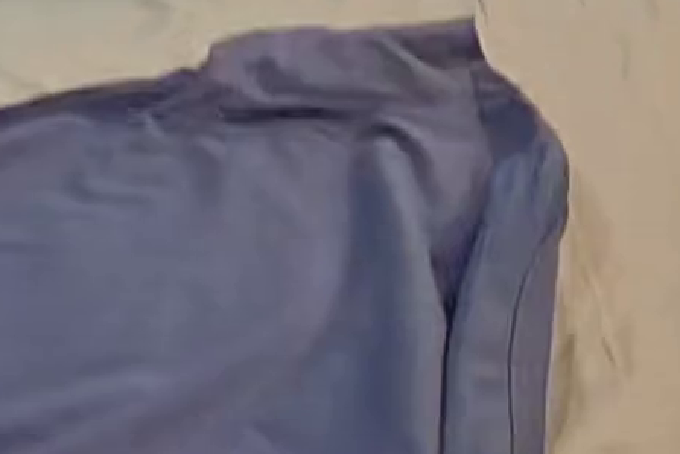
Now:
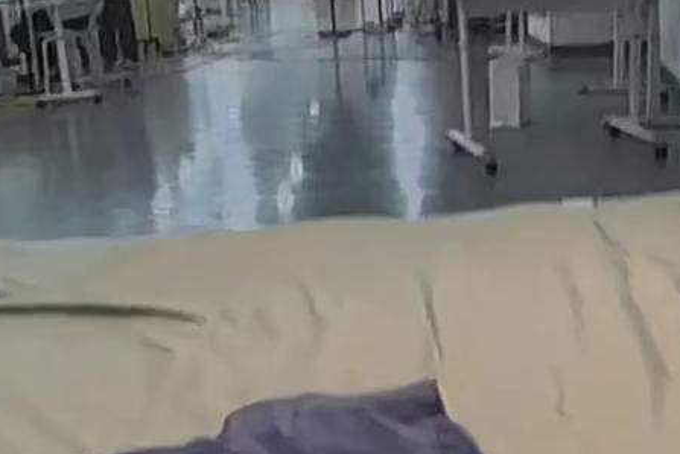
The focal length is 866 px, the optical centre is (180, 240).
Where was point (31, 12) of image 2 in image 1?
out of view
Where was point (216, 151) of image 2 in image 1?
out of view
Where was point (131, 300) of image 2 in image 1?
out of view
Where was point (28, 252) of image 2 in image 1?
out of view
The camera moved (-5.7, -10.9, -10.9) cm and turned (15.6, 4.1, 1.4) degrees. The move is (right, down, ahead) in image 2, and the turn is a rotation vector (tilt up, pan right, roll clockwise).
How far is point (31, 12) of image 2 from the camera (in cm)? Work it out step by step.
Match in image 1: out of view, so can't triangulate
Estimated depth ≈ 634.6 cm
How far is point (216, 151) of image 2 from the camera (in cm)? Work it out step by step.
Match in image 1: out of view, so can't triangulate
Estimated depth ≈ 411.6 cm
